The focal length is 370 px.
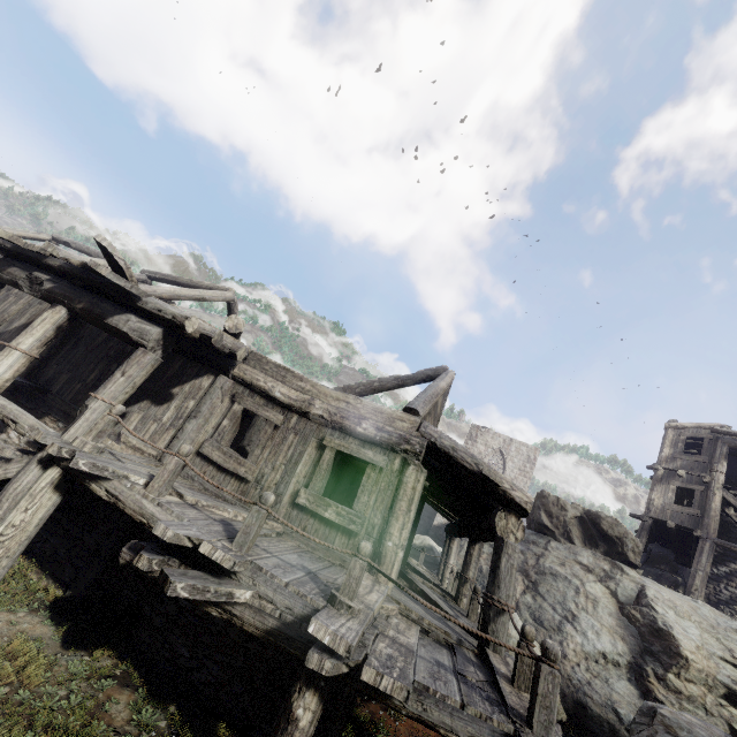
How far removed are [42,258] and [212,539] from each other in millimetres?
6795

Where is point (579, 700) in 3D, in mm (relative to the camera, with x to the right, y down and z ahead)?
(6411, 10079, 11180)

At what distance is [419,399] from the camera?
27.1ft

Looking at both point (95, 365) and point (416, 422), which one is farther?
point (95, 365)

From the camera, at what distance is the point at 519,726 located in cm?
366

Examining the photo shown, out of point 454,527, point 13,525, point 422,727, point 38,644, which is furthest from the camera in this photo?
point 454,527

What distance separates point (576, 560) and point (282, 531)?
13916mm

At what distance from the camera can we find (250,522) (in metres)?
4.81

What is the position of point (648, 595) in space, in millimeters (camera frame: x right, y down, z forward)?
(9779, 7932, 12852)

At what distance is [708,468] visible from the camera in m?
18.4

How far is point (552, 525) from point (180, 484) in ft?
53.2

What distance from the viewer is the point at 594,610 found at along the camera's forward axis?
1314cm

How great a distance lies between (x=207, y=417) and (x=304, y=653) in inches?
209

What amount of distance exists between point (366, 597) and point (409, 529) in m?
1.69

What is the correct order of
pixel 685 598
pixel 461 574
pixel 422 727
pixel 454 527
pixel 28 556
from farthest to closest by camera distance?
pixel 685 598
pixel 454 527
pixel 461 574
pixel 422 727
pixel 28 556

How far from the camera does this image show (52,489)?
17.4ft

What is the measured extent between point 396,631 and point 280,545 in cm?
215

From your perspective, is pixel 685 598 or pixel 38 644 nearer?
pixel 38 644

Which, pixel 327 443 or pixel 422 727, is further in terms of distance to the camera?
pixel 422 727

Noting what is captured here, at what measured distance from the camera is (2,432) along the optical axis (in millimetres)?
8414

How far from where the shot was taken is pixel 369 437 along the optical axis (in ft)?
24.3

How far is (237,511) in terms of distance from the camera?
6.13 metres

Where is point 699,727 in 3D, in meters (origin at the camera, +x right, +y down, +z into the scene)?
(6.42, 6.95, 7.14)
